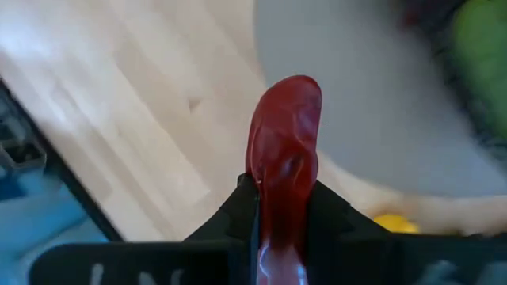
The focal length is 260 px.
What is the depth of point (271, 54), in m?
0.282
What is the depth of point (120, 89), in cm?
35.0
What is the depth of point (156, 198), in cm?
37.3
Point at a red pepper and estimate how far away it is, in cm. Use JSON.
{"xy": [282, 163], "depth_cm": 8.3}
